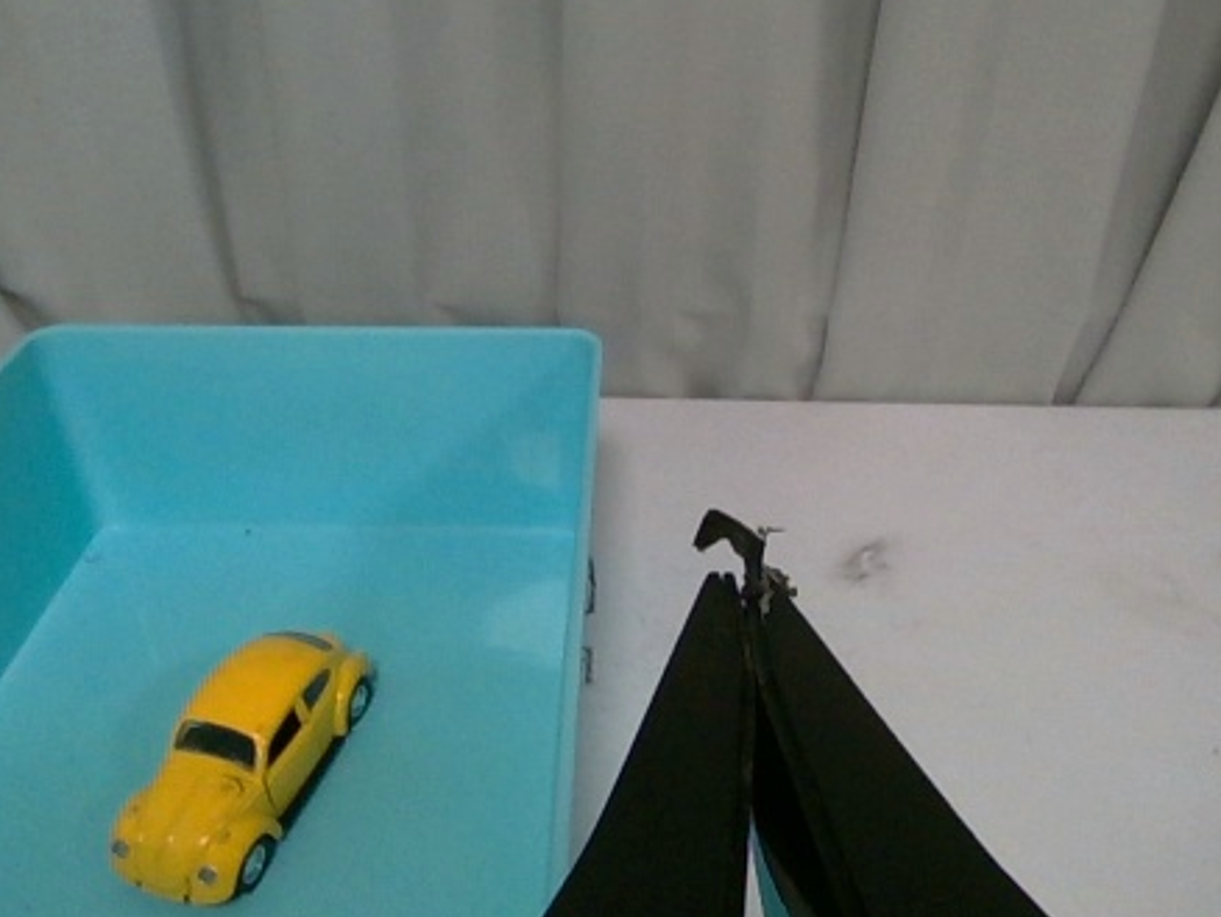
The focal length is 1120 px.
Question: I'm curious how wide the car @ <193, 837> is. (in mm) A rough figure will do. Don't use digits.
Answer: forty-seven millimetres

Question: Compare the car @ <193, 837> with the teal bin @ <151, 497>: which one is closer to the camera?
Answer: the car

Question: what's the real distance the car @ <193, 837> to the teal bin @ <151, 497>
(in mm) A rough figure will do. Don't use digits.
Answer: two hundred three millimetres

